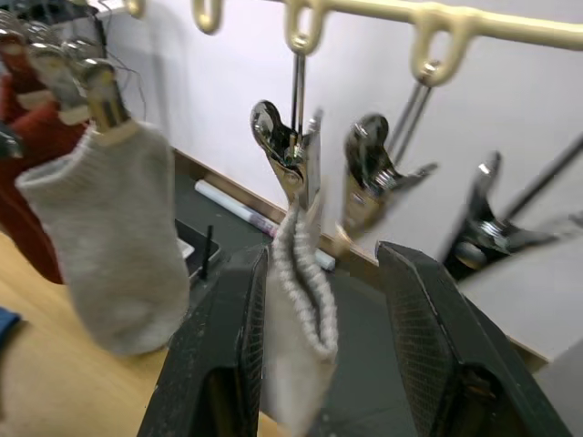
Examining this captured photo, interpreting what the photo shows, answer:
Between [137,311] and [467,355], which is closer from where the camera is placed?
[467,355]

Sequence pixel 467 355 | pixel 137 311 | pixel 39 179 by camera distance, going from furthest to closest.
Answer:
pixel 137 311 → pixel 39 179 → pixel 467 355

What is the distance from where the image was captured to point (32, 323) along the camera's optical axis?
328 millimetres

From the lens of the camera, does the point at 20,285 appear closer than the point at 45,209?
No

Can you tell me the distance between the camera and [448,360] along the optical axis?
61mm

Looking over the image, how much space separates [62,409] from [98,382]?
0.096 ft

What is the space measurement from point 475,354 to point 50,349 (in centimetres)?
36.7

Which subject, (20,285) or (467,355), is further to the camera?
(20,285)

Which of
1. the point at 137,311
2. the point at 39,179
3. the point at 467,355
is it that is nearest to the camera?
the point at 467,355

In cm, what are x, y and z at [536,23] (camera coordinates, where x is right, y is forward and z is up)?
(9.5, 13.8, 7.6)

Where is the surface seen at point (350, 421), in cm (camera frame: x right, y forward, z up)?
(14.3, 88.0, -51.0)

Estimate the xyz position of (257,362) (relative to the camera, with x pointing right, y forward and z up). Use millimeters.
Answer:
(-7, 74, -30)

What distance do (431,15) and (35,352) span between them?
38.6 cm

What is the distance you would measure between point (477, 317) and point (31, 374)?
14.24 inches

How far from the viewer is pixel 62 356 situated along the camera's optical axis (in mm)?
311

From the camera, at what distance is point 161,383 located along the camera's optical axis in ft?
0.20

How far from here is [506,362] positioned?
6.1cm

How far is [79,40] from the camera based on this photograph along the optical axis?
0.18 metres

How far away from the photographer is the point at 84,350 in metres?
0.32

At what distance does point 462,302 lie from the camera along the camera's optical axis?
0.07 m

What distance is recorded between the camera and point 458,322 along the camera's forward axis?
6.6 cm

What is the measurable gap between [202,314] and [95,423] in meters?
0.29
